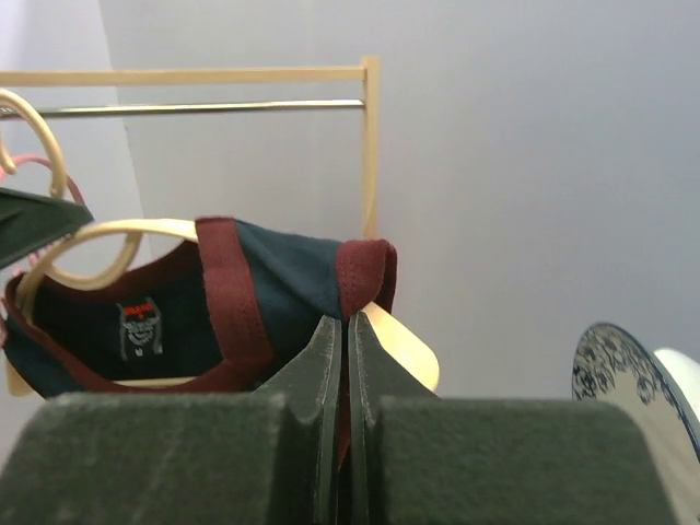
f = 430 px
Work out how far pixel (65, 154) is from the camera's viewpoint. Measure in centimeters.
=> ~69.3 centimeters.
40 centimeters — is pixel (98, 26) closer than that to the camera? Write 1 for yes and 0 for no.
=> 0
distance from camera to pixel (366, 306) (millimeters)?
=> ~142 millimeters.
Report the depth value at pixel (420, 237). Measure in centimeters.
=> ~61.4 centimeters.
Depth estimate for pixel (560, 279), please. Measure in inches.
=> ~21.6 inches.
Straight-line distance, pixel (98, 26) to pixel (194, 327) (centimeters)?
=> ~68.1 centimeters.
